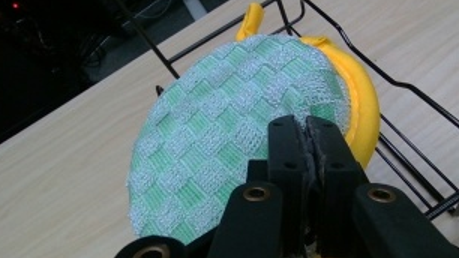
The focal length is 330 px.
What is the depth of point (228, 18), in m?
0.375
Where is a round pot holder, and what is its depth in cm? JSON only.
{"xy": [269, 77], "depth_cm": 13.2}
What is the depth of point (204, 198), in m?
0.111
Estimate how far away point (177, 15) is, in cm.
159.5
